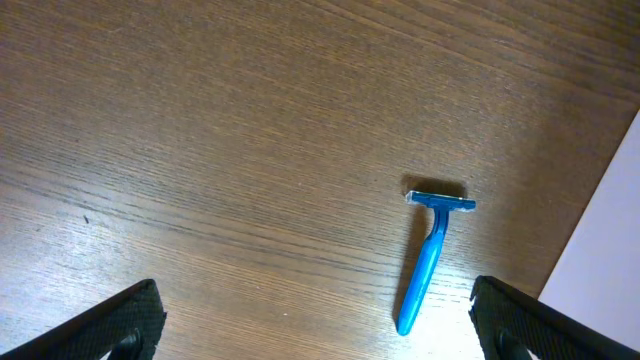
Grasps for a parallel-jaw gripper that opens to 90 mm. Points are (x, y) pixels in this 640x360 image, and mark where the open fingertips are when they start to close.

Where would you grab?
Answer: [[395, 266], [447, 266]]

